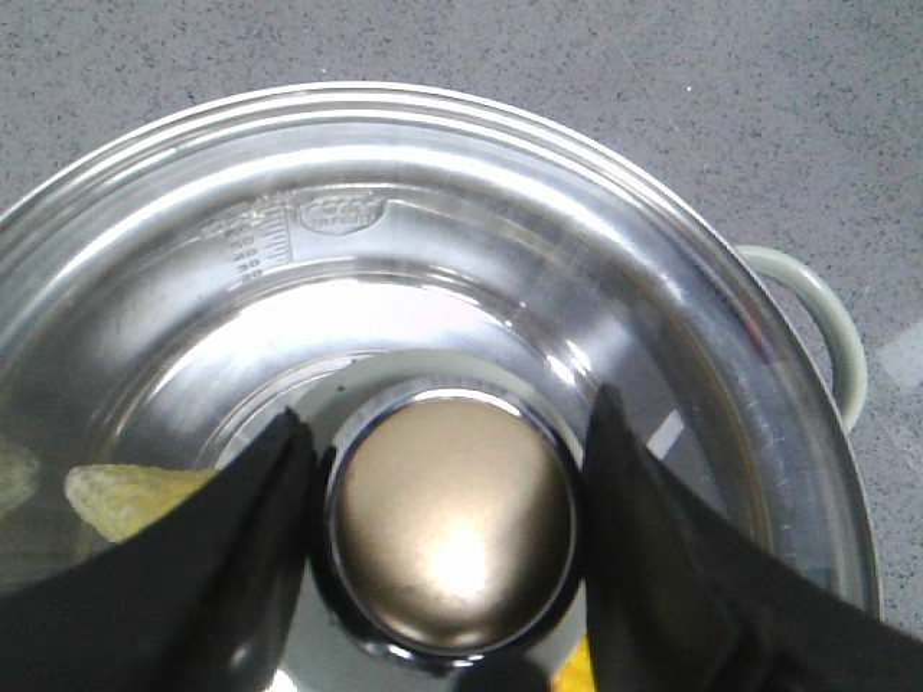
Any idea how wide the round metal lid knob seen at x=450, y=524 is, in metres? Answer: Approximately 0.037 metres
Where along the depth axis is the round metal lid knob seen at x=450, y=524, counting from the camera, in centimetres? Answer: Approximately 10.4 centimetres
